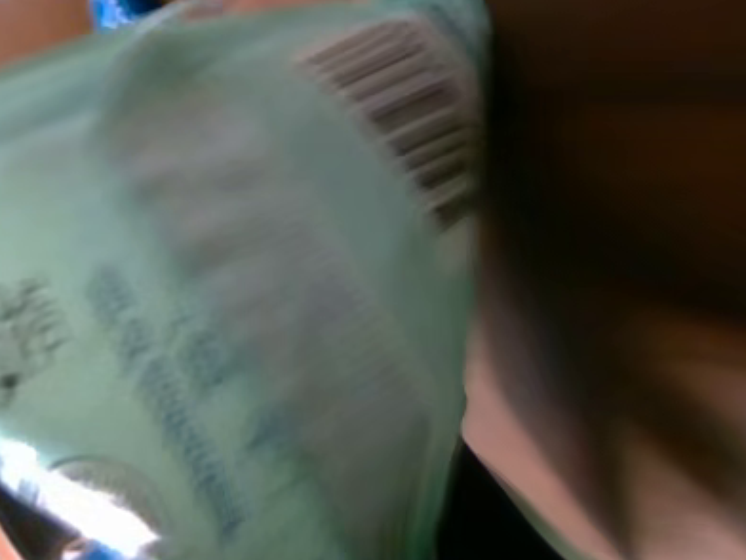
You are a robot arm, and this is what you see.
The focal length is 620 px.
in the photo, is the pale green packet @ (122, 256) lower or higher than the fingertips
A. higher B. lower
A
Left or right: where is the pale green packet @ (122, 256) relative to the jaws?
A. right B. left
B
